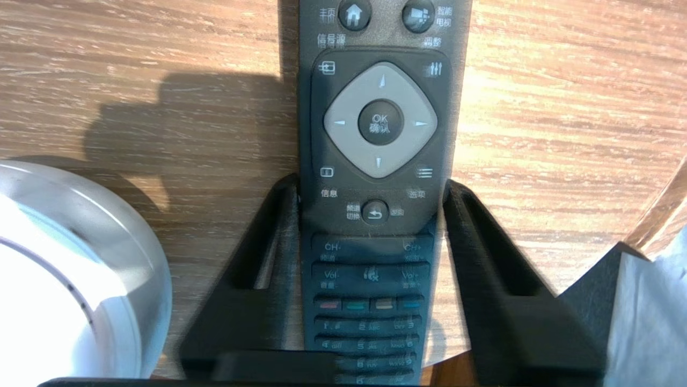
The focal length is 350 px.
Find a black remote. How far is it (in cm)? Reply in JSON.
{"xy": [380, 78], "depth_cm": 9.0}
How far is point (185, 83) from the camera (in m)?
0.118
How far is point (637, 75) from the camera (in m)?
0.146
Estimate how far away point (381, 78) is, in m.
0.090
